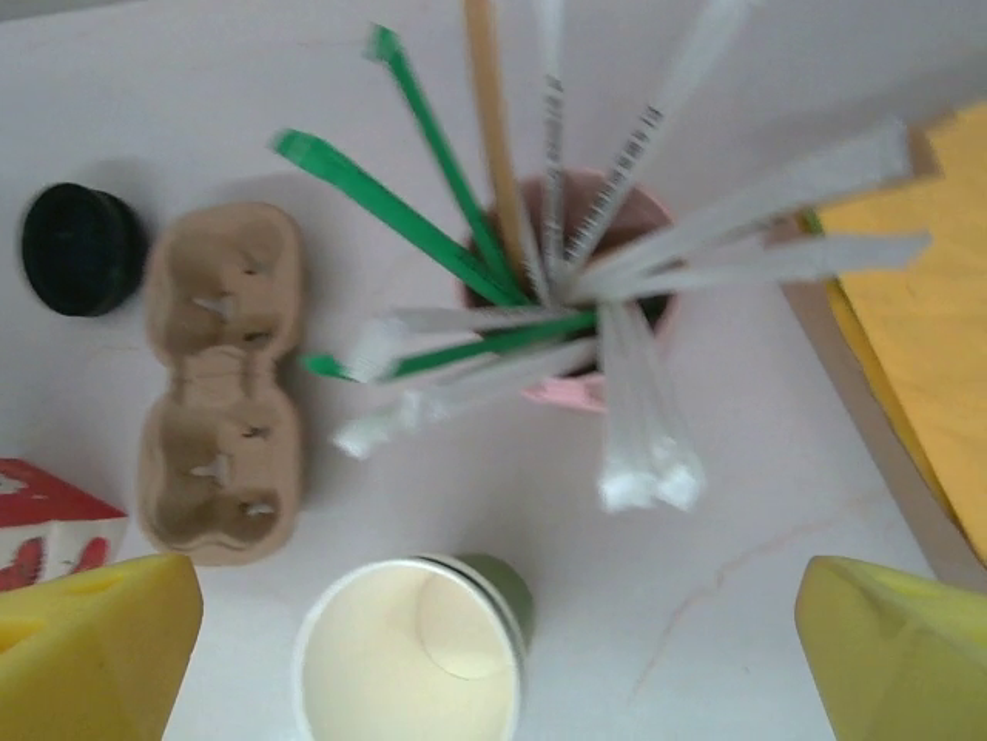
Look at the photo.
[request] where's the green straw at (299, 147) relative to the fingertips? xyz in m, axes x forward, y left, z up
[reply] [0.111, 0.066, 0.110]
